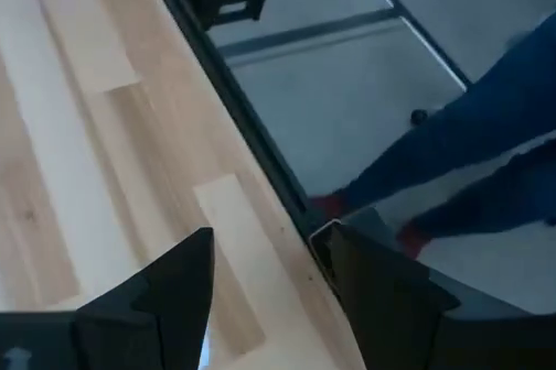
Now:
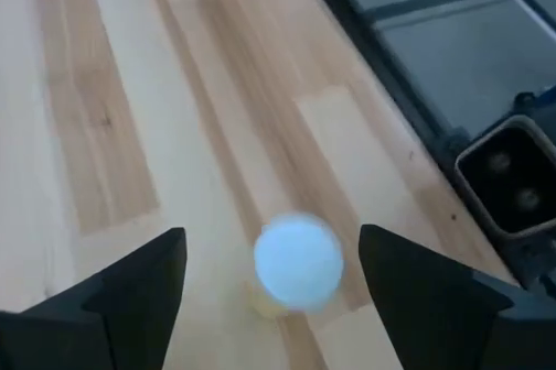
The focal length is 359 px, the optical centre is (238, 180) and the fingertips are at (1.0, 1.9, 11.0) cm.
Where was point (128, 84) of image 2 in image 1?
[48, 177]
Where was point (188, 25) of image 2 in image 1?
[100, 117]
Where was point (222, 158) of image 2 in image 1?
[133, 242]
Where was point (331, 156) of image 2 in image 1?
[221, 236]
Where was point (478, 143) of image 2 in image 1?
[331, 221]
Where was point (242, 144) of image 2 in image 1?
[150, 229]
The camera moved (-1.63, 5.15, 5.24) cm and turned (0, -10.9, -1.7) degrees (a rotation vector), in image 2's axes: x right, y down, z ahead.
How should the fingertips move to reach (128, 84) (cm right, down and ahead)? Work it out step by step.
Same point in image 1: (48, 177)
Lens distortion: small
Corrected for the turn = (48, 177) rotated by (0, 10.9, 1.7) degrees = (128, 173)
Disparity in y = 173 - 84 = 89 px
Pixels from centre = 173 - 180 = -7 px
Depth = (focal length × move down - pixels from centre × move ahead) / disparity = (359 × 5.15 - (-7) × 5.24) / 89 = (1848.85 - (-36.68)) / 89 = 1885.53 / 89 = 21.2 cm
Right of the camera = (x - centre x) × depth / focal length = (128 - 238) × 21.2 / 359 = -6.5 cm
Down from the camera = (y - centre y) × depth / focal length = (84 - 180) × 21.2 / 359 = -5.7 cm
Offset = (right, down, depth) - fingertips = (-6.5, -5.7, 21.2) - (1.0, 1.9, 11.0) = (-7.5, -7.6, 10.2) cm
Would closing now pinch that exact spot? no
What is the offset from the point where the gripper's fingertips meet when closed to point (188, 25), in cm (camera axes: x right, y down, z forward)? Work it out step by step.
Same point in image 1: (100, 117)
Lens distortion: small
Corrected for the turn = (100, 117) rotated by (0, 10.9, 1.7) degrees = (176, 117)
Disparity in y = 117 - 25 = 92 px
Pixels from centre = 117 - 180 = -63 px
Depth = (focal length × move down - pixels from centre × move ahead) / disparity = (359 × 5.15 - (-63) × 5.24) / 92 = (1848.85 - (-330.12)) / 92 = 2178.97 / 92 = 23.7 cm
Right of the camera = (x - centre x) × depth / focal length = (188 - 238) × 23.7 / 359 = -3.3 cm
Down from the camera = (y - centre y) × depth / focal length = (25 - 180) × 23.7 / 359 = -10.2 cm
Offset = (right, down, depth) - fingertips = (-3.3, -10.2, 23.7) - (1.0, 1.9, 11.0) = (-4.3, -12.1, 12.7) cm
Would closing now pinch that exact spot? no
